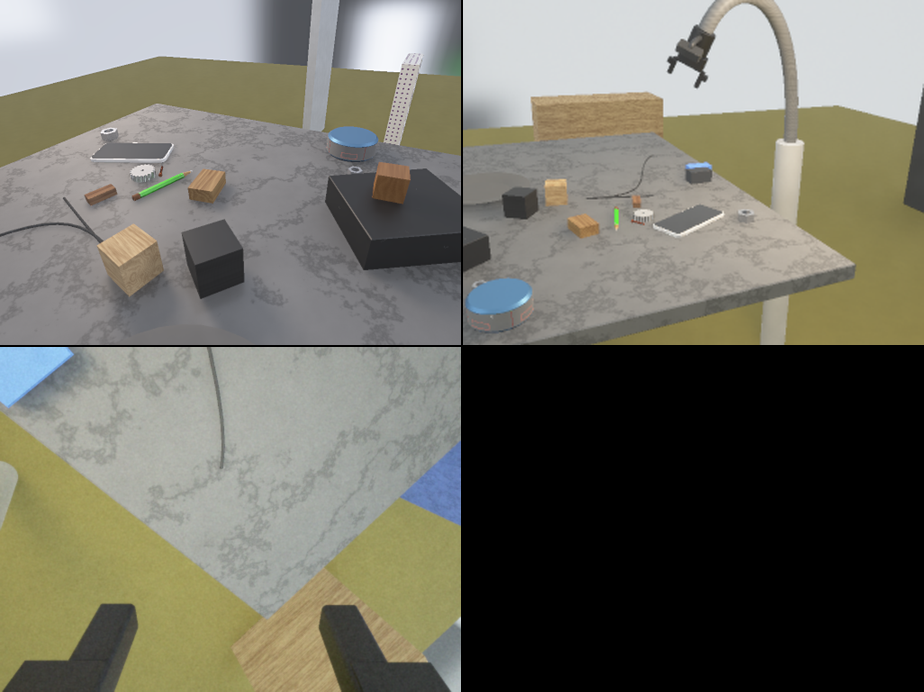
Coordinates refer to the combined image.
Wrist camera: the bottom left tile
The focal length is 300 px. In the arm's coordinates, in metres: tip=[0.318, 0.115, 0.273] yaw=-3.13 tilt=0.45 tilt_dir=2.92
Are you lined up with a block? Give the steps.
Block: at (27, 369)
Going straight down, the gripper lands at: (128, 448)
Offset right in the picture ≈ -0.063 m
Offset up in the picture ≈ 0.073 m
Picture right, in the arm's axes = (cos(yaw), sin(yaw)) = (cos(-3.13), sin(-3.13)) = (-1.000, -0.012)
Picture up, in the arm's axes = (-sin(yaw), cos(yaw)) = (0.012, -1.000)
Move = offset right × picture right + offset up × picture up = -0.063 × (-1.000, -0.012) + 0.073 × (0.012, -1.000) = (0.064, -0.072) m
Target = tip + move = (0.318, 0.115) + (0.064, -0.072) = (0.382, 0.043) m
Length of the move = √(0.064² + (-0.072)²) = 0.096 m
Lined up (within 0.02 m)? 0.096 ≥ 0.02, so no
